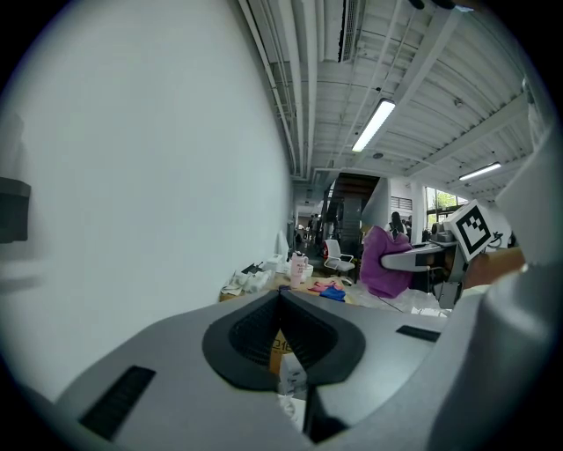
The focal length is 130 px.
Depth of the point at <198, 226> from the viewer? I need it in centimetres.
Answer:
49.2
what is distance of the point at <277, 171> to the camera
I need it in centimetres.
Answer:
182.8
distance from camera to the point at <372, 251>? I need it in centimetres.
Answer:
19.4
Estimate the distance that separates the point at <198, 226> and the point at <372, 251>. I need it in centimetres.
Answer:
56.9
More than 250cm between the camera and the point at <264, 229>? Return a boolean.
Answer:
False
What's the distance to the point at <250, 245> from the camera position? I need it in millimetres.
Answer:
1081
